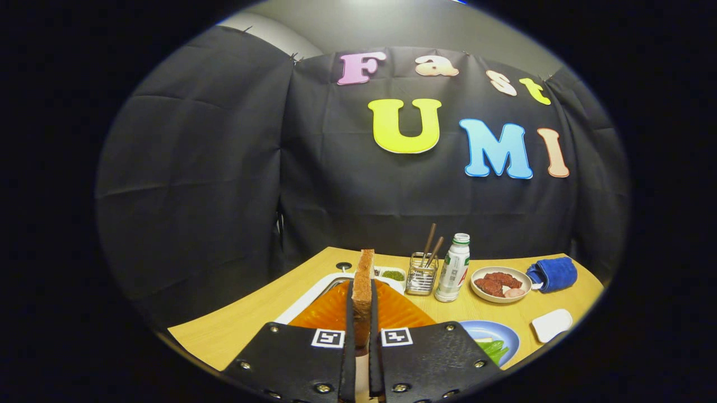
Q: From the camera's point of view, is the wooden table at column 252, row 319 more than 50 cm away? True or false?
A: False.
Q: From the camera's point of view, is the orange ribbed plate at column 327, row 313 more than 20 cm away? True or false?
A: False.
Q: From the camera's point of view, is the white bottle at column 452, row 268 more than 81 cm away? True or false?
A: False.
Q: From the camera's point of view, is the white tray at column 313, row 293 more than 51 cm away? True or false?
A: False.
